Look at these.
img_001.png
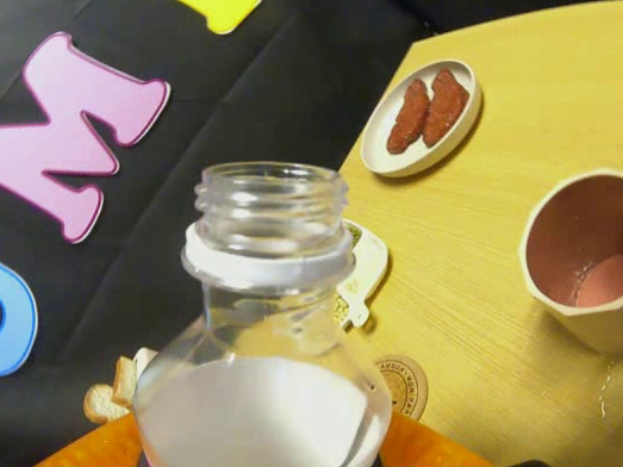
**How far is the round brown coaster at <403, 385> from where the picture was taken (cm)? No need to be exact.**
30

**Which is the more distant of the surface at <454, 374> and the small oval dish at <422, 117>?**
small oval dish at <422, 117>

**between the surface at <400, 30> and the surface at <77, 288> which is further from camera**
surface at <400, 30>

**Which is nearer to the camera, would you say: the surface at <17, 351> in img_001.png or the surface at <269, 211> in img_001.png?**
surface at <269, 211> in img_001.png

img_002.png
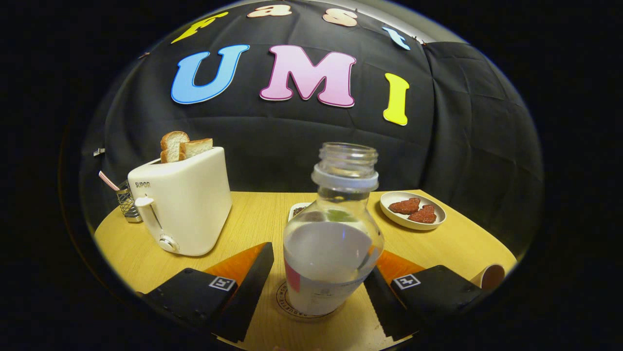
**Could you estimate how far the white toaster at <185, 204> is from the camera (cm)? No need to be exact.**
14

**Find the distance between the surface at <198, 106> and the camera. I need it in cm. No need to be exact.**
36

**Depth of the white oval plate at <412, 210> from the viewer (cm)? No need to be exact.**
35

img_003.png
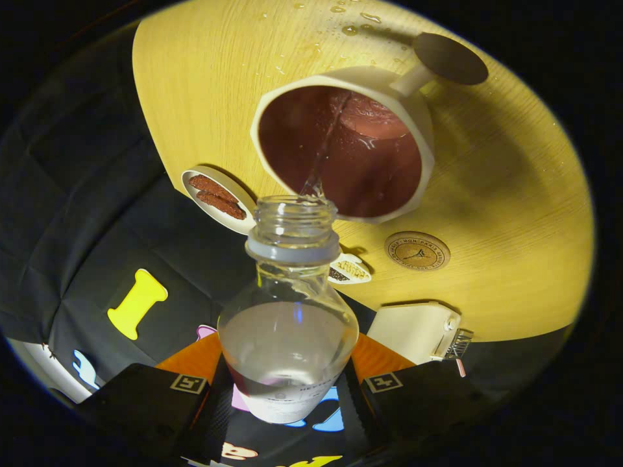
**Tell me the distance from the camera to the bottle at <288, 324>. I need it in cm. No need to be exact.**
8

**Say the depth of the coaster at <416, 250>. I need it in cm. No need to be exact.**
26

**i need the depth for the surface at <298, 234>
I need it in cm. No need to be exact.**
8

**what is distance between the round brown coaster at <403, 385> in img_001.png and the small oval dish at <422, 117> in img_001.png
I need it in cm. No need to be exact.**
38

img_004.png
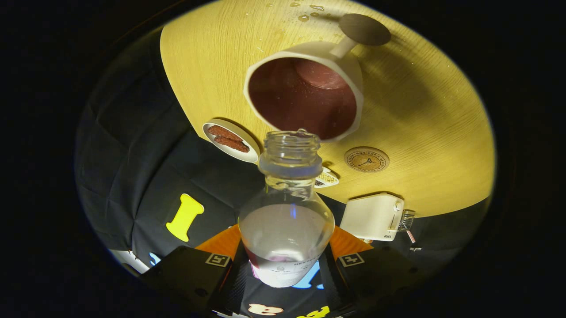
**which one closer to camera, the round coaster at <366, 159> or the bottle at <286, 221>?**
bottle

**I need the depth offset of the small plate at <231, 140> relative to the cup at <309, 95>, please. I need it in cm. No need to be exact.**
24

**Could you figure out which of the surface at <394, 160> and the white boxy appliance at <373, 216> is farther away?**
white boxy appliance at <373, 216>

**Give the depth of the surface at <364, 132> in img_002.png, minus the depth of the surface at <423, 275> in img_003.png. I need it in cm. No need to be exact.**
26

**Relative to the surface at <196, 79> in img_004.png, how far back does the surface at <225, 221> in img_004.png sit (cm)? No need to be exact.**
37

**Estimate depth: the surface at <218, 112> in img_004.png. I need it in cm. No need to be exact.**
31

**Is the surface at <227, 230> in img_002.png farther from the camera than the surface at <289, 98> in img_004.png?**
Yes

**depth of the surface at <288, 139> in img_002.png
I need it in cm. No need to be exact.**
49

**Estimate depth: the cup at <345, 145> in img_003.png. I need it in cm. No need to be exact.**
16

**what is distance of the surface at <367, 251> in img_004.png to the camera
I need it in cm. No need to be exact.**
7

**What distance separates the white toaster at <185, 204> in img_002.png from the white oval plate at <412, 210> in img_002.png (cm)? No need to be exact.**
46

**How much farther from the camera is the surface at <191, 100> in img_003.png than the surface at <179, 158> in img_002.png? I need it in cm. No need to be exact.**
3

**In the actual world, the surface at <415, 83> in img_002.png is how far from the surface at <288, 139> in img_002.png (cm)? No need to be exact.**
78

